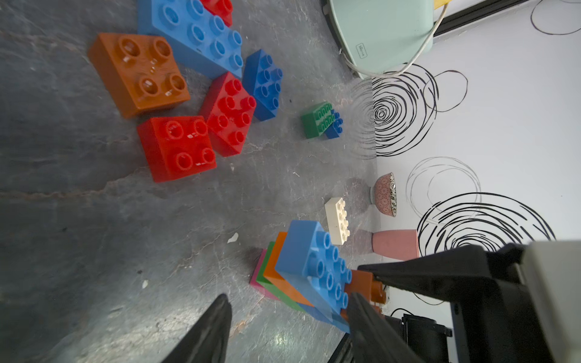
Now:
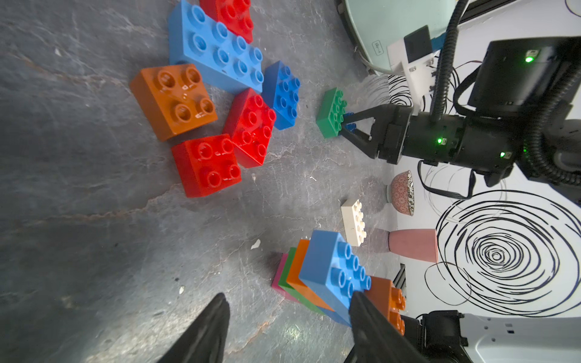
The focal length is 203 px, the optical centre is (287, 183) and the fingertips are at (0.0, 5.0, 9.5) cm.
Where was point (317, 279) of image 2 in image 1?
[294, 269]
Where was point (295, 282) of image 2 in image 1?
[272, 276]
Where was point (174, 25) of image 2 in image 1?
out of view
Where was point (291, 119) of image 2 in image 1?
[273, 110]
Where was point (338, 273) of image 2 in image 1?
[316, 262]
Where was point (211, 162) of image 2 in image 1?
[181, 143]
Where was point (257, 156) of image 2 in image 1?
[234, 143]
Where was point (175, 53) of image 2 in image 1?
[143, 25]
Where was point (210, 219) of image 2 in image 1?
[181, 208]
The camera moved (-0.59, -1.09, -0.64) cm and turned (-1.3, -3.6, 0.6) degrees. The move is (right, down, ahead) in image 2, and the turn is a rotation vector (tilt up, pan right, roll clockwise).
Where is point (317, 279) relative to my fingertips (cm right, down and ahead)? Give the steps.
In image 1: (294, 269)
Lens distortion: small, but non-square pixels can throw off triangulation
Estimated depth ~ 11.7 cm
Right of the camera ~ 1.7 cm
Down from the camera ~ 5.2 cm
From the fingertips = (right, down, depth) - fingertips = (1.7, 5.2, 11.7) - (0.0, 5.0, 9.5) = (1.7, 0.2, 2.2) cm
Is that point where the fingertips would close? no
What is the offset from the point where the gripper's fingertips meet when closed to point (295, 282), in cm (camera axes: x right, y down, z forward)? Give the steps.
In image 1: (272, 276)
Lens distortion: small, but non-square pixels can throw off triangulation
Estimated depth ~ 14.0 cm
Right of the camera ~ 0.5 cm
Down from the camera ~ 6.4 cm
From the fingertips = (right, down, depth) - fingertips = (0.5, 6.4, 14.0) - (0.0, 5.0, 9.5) = (0.5, 1.4, 4.5) cm
Is that point where the fingertips would close? no
